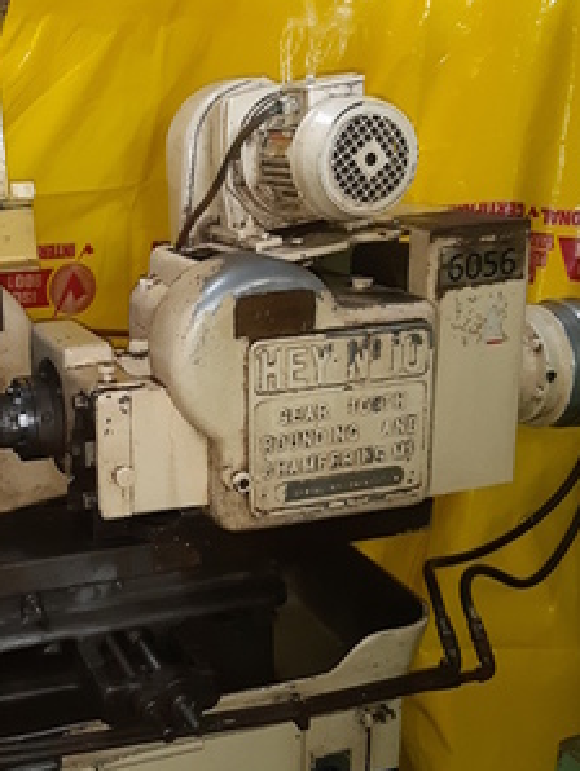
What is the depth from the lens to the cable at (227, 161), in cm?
163.9
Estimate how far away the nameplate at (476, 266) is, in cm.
157.7
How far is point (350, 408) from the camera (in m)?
1.55
